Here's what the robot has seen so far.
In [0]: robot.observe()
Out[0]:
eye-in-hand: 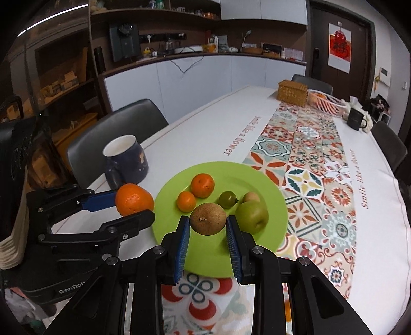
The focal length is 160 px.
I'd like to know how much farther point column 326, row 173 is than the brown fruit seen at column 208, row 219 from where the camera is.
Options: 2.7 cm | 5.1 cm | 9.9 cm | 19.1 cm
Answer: 19.1 cm
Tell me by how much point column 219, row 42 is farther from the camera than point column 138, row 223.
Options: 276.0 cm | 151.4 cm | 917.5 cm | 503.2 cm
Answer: 151.4 cm
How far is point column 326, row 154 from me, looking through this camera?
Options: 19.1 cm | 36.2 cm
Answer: 36.2 cm
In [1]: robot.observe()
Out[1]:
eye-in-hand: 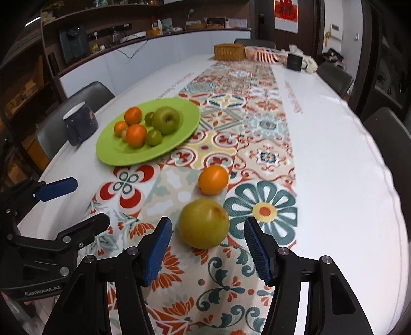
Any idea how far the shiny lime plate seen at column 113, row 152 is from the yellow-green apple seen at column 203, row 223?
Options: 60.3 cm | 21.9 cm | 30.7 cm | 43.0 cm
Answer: 21.9 cm
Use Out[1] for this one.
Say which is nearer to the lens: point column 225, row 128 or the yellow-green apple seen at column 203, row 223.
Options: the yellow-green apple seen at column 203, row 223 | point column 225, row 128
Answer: the yellow-green apple seen at column 203, row 223
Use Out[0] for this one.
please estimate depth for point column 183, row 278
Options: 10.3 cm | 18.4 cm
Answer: 18.4 cm
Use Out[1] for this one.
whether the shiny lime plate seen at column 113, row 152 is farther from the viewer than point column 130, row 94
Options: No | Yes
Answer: No
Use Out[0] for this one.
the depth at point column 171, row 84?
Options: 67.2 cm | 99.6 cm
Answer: 99.6 cm
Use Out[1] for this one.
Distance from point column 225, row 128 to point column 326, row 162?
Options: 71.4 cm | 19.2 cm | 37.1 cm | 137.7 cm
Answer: 19.2 cm
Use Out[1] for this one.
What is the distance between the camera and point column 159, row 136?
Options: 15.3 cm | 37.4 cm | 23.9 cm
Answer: 23.9 cm
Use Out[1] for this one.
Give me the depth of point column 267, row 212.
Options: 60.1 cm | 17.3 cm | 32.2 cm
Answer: 17.3 cm
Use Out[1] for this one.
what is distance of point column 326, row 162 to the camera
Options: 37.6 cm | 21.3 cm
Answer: 21.3 cm
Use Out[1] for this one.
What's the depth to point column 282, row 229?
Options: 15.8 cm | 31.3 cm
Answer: 15.8 cm
